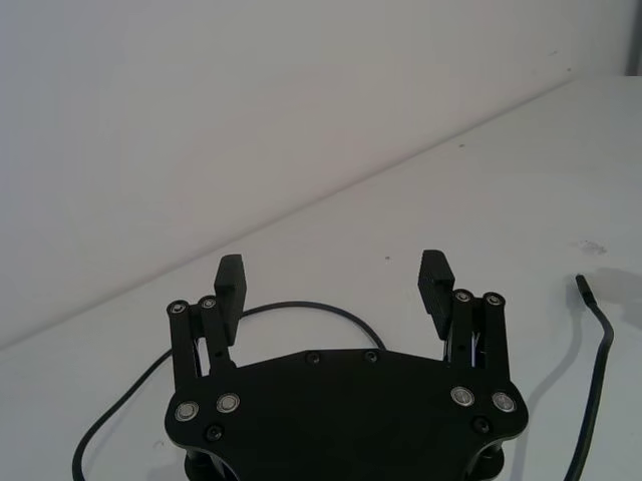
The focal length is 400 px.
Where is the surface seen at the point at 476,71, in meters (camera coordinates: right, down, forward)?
(0.263, -0.278, 0.670)

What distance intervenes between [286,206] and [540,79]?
1.916 ft

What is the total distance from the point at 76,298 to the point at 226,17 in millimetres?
380

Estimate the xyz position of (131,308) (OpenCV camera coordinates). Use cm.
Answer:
(-23.5, 9.1, 48.5)

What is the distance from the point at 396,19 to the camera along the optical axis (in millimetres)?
558

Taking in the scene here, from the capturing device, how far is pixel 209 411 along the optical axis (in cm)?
9.9

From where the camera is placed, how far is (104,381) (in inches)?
15.52

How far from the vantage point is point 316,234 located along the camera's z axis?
1.780 feet

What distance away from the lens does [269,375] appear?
4.23 inches

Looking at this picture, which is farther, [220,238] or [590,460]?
[220,238]

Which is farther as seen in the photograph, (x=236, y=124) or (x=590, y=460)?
(x=236, y=124)

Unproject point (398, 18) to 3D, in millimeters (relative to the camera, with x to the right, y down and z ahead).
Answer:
(108, -307, 558)

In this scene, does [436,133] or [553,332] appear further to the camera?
[436,133]

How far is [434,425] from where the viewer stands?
9.4 cm

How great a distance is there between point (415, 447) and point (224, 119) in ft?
1.474

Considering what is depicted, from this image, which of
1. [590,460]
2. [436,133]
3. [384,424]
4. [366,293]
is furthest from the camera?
[436,133]

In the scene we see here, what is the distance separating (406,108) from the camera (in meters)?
0.633

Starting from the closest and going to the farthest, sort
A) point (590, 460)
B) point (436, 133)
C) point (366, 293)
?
point (590, 460) < point (366, 293) < point (436, 133)

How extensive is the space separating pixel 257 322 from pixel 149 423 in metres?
0.135

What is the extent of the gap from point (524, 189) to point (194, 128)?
431 mm

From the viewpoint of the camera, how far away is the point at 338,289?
1.462 ft

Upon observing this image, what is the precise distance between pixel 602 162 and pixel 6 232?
73.9cm

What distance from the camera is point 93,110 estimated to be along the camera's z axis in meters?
0.403
